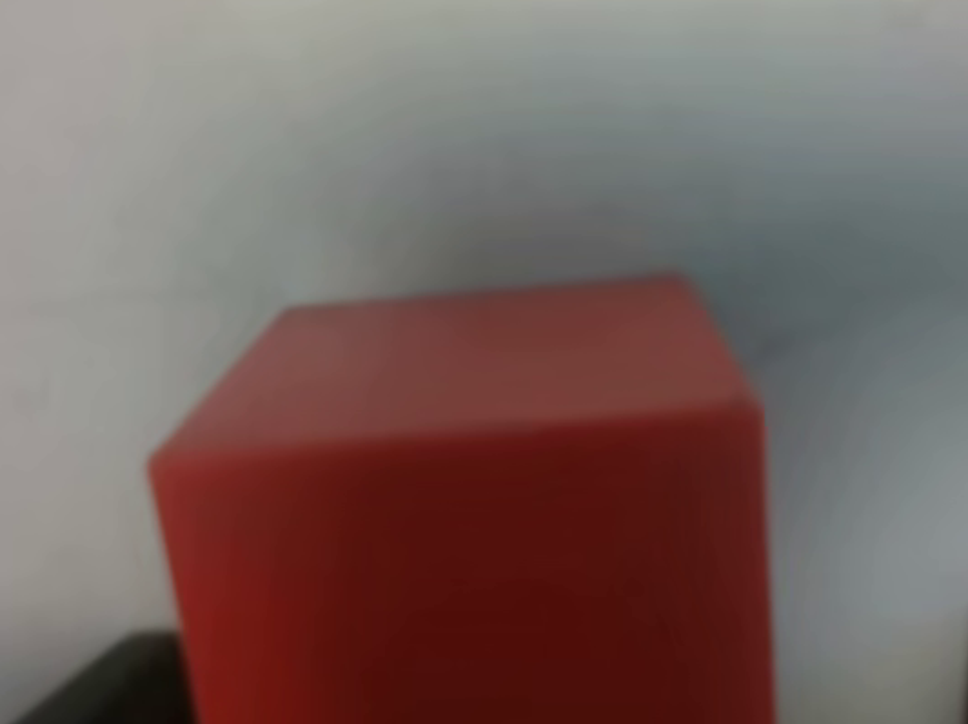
Give the lateral move that would center the gripper on the red cube at <480, 563>. [centimeters]
0.8 left
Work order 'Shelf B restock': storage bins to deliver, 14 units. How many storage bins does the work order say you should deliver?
The work order says to deliver 14 units.
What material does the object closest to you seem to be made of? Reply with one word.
Plastic
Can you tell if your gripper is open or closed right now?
No, I can't see enough of my gripper to tell whether it's open or closed.
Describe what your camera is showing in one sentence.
A red block with flat sides is seen very close up against a pale, blurry surface, with a dark object partly visible at the lower left.
